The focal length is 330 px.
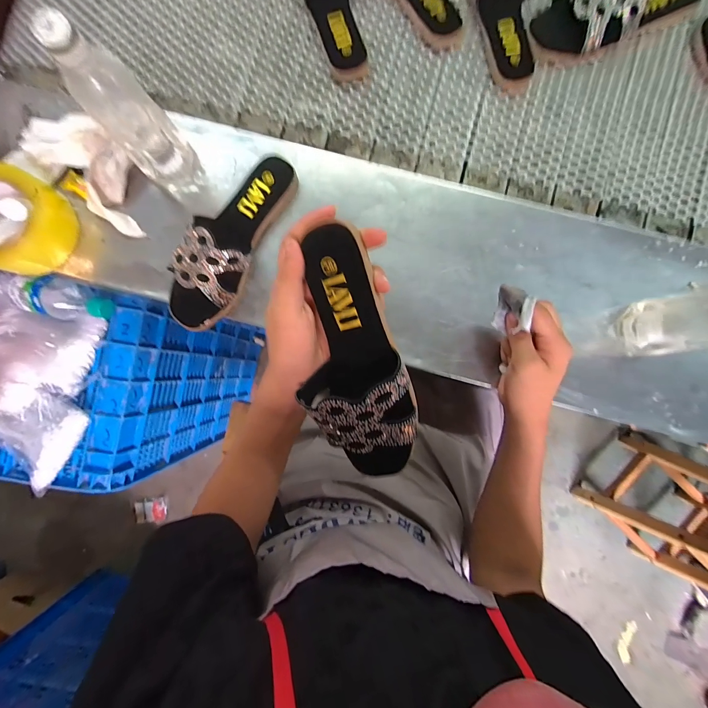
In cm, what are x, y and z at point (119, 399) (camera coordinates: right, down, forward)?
(-38.3, 7.4, 53.6)

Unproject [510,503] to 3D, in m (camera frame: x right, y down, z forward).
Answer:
(0.189, 0.180, 0.397)

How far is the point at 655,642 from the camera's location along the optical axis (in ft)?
3.510

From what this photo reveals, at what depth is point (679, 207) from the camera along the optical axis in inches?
17.93

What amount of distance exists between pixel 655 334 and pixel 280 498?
19.80 inches

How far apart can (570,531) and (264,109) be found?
143.5 centimetres

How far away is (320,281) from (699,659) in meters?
1.695

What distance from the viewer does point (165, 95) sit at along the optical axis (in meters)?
0.478

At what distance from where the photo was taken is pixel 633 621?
1081mm

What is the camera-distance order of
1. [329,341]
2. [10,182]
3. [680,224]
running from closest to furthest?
[329,341] → [10,182] → [680,224]

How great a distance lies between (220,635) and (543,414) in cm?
34.6

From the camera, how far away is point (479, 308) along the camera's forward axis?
1.409ft

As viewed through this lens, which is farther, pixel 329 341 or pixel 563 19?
pixel 563 19

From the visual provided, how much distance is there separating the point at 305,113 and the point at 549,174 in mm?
355

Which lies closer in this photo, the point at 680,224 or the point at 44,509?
the point at 680,224

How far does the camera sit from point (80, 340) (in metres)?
0.523

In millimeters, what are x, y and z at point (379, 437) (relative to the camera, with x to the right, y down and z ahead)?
(22, 71, 280)

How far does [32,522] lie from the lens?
1183 mm

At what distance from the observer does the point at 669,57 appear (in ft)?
1.526

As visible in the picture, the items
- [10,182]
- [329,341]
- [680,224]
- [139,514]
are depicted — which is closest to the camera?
[329,341]

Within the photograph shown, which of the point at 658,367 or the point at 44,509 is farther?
the point at 44,509

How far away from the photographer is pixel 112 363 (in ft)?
1.752

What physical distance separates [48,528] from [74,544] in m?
0.108
